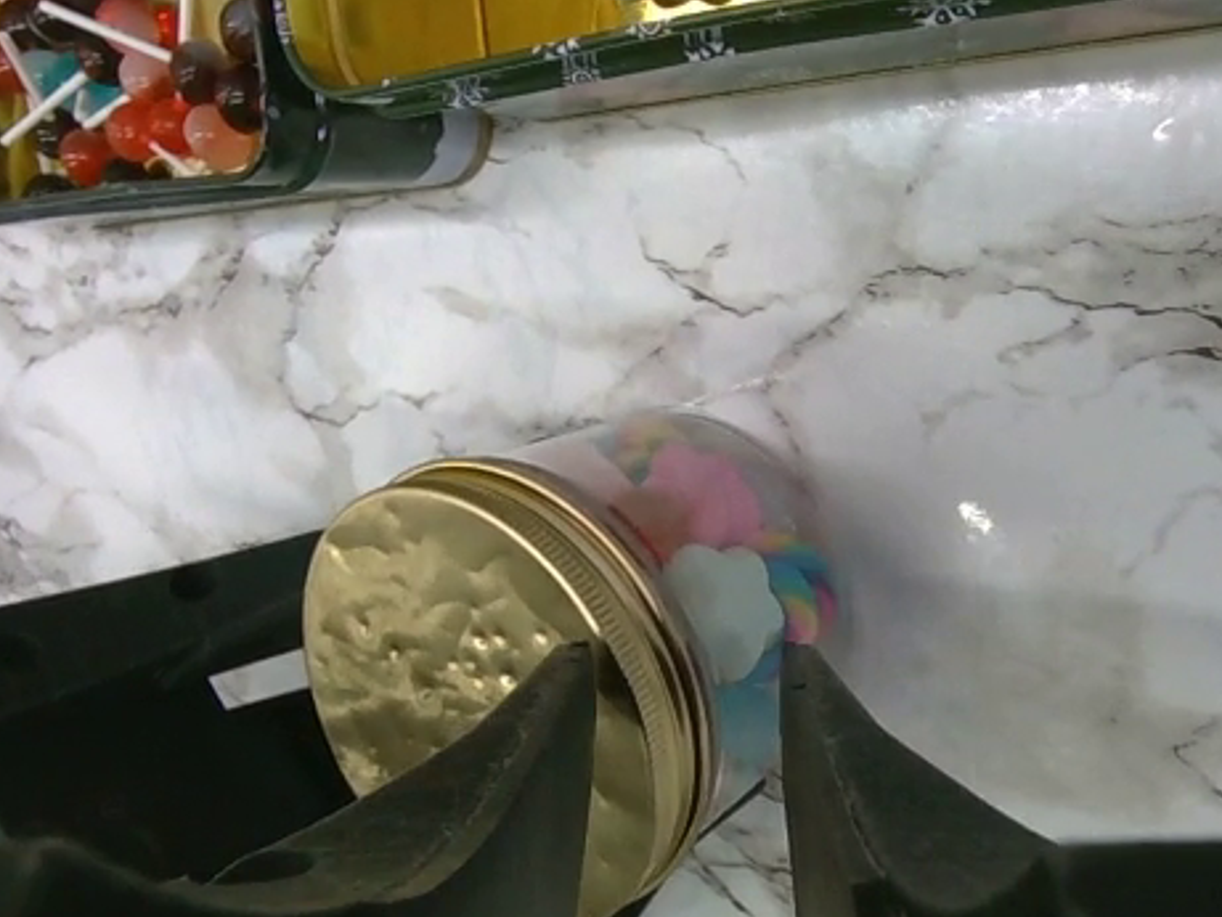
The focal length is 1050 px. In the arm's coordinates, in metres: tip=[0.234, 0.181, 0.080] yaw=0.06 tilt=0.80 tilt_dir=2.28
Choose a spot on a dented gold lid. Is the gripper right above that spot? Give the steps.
Dented gold lid: at (459, 571)
Spot straight below the gripper: (875, 559)
Offset right in the image ~ -0.041 m
Offset up in the image ~ 0.009 m
Image right, in the arm's axes = (cos(yaw), sin(yaw)) = (cos(0.06), sin(0.06)) = (0.998, 0.060)
Image up, in the arm's axes = (-sin(yaw), cos(yaw)) = (-0.060, 0.998)
Move = offset right * image right + offset up * image up = -0.041 * (0.998, 0.060) + 0.009 * (-0.060, 0.998) = (-0.041, 0.007) m
New position = tip + move = (0.234, 0.181) + (-0.041, 0.007) = (0.193, 0.188) m
Distance to move = sqrt((-0.041)**2 + 0.007**2) = 0.042 m
Lined up (within 0.02 m)? 0.042 >= 0.02, so no
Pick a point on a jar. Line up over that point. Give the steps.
Jar: at (648, 536)
Spot straight below the gripper: (875, 559)
Offset right in the image ~ -0.017 m
Offset up in the image ~ 0.014 m
Image right, in the arm's axes = (cos(yaw), sin(yaw)) = (cos(0.06), sin(0.06)) = (0.998, 0.060)
Image up, in the arm's axes = (-sin(yaw), cos(yaw)) = (-0.060, 0.998)
Move = offset right * image right + offset up * image up = -0.017 * (0.998, 0.060) + 0.014 * (-0.060, 0.998) = (-0.018, 0.013) m
New position = tip + move = (0.234, 0.181) + (-0.018, 0.013) = (0.216, 0.194) m
Distance to move = sqrt((-0.018)**2 + 0.013**2) = 0.022 m
Lined up to begin with (within 0.02 m)? 0.022 >= 0.02, so no
